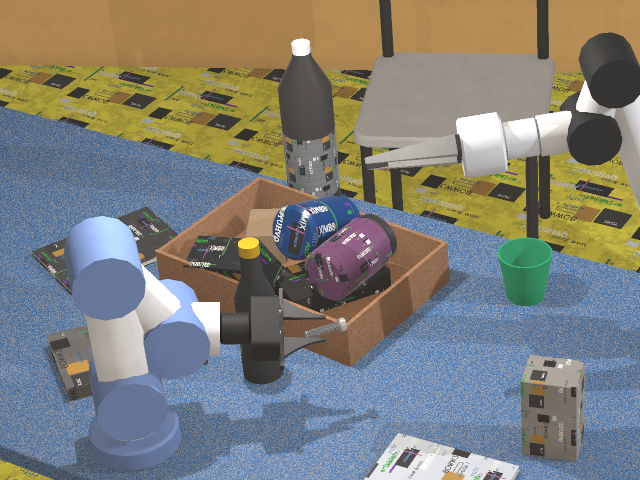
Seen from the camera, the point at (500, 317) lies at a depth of 9.2 ft.
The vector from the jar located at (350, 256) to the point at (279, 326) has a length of 0.8 ft.
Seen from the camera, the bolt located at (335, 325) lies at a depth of 8.4 ft.
